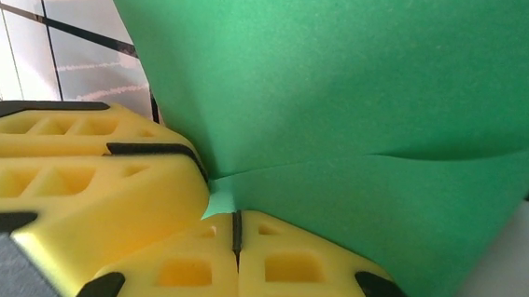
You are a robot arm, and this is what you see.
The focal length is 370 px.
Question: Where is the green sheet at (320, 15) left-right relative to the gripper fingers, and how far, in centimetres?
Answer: 1.3 centimetres right.

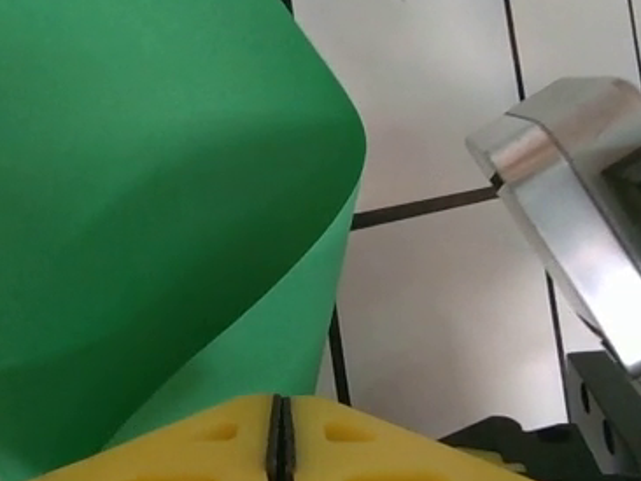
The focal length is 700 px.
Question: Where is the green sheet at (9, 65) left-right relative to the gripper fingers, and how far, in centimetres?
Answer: 4.8 centimetres left.

